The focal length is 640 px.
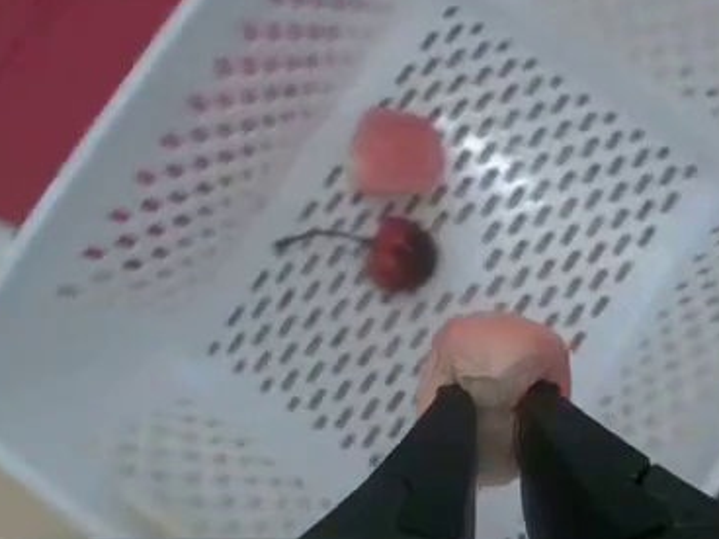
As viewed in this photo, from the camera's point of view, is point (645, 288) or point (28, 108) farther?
point (28, 108)

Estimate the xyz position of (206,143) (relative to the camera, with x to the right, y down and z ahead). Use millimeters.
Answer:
(-41, -34, 180)

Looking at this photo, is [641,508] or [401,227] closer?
[641,508]

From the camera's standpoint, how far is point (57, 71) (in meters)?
0.232

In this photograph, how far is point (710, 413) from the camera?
0.140 meters

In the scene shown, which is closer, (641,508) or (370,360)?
(641,508)

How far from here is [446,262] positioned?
21.6 cm

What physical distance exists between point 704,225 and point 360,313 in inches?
4.80

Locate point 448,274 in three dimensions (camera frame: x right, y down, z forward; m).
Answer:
(0.031, 0.002, 0.216)

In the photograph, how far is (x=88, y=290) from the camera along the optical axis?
17.0 centimetres

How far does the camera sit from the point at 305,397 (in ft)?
0.716

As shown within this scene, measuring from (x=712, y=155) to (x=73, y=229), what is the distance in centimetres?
19.8

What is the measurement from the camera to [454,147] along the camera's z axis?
0.220 meters

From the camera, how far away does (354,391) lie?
216 mm

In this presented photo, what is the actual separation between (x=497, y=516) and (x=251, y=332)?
103 mm

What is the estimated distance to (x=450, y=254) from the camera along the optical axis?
216 millimetres

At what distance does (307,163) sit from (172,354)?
0.264ft

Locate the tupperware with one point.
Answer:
[161, 237]
